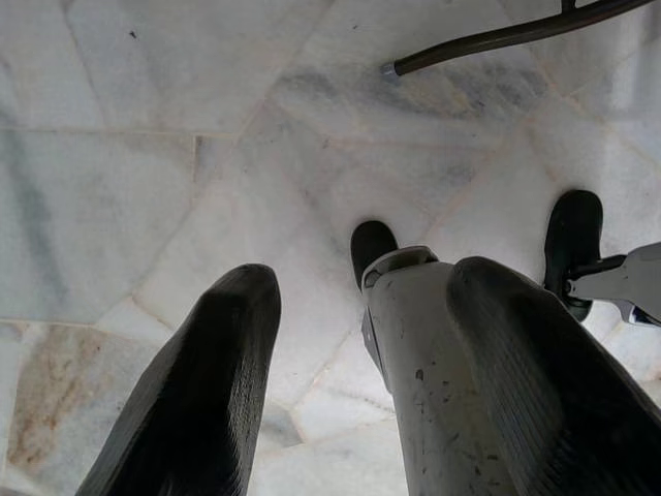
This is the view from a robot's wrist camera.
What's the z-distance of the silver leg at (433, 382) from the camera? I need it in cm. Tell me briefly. Its depth is about 14.1 centimeters.
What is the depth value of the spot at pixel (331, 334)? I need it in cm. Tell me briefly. Somewhere near 67.1 centimeters.
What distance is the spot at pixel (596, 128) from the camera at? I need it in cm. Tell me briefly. 62.6 centimeters or so.
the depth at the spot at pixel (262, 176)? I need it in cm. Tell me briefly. About 65.5 centimeters from the camera.
